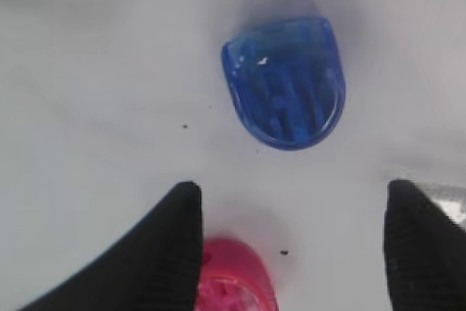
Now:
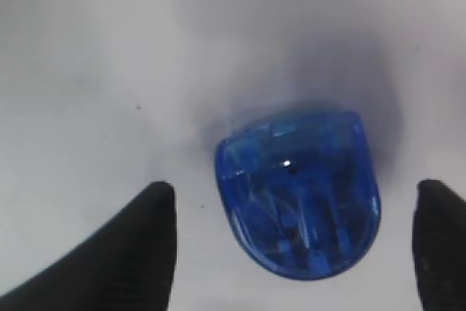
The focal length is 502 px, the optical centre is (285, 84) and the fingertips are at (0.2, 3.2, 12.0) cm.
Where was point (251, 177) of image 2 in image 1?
[249, 69]
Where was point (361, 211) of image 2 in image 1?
[331, 90]
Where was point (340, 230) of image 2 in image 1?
[316, 106]
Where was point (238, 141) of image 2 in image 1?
[238, 42]
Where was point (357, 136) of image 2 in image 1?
[327, 32]
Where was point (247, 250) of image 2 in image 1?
[248, 127]
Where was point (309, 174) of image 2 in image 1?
[292, 63]
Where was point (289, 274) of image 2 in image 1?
[279, 144]
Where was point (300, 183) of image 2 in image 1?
[286, 70]
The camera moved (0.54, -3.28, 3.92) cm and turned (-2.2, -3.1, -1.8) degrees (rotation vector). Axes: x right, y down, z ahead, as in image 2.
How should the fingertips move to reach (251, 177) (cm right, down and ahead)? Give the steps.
Same point in image 1: (249, 69)
Lens distortion: small
With the camera's turn undone = (249, 69) rotated by (2.2, 3.1, 1.8) degrees = (277, 49)
Shift in y = 49 - 177 = -128 px
Pixels from centre = 49 - 84 = -35 px
Depth = (focal length · move down - pixels from centre · move ahead) / shift = (502 · (-3.28) - (-35) · 3.92) / (-128) = (-1646.56 - (-137.2)) / (-128) = -1509.36 / (-128) = 11.8 cm
Right of the camera = (x - centre x) · depth / focal length = (251 - 285) · 11.8 / 502 = -0.8 cm
Down from the camera = (y - centre y) · depth / focal length = (177 - 84) · 11.8 / 502 = 2.2 cm
Offset = (right, down, depth) - fingertips = (-0.8, 2.2, 11.8) - (0.2, 3.2, 12.0) = (-1.0, -1.0, -0.2) cm
Is that point where the fingertips would close? maybe
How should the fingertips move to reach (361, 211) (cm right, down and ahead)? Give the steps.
Same point in image 1: (331, 90)
Lens distortion: small
With the camera's turn undone = (331, 90) rotated by (2.2, 3.1, 1.8) degrees = (359, 73)
Shift in y = 73 - 211 = -138 px
Pixels from centre = 73 - 84 = -11 px
Depth = (focal length · move down - pixels from centre · move ahead) / shift = (502 · (-3.28) - (-11) · 3.92) / (-138) = (-1646.56 - (-43.12)) / (-138) = -1603.44 / (-138) = 11.6 cm
Right of the camera = (x - centre x) · depth / focal length = (361 - 285) · 11.6 / 502 = 1.8 cm
Down from the camera = (y - centre y) · depth / focal length = (211 - 84) · 11.6 / 502 = 2.9 cm
Offset = (right, down, depth) - fingertips = (1.8, 2.9, 11.6) - (0.2, 3.2, 12.0) = (1.6, -0.3, -0.4) cm
Is that point where the fingertips would close? yes
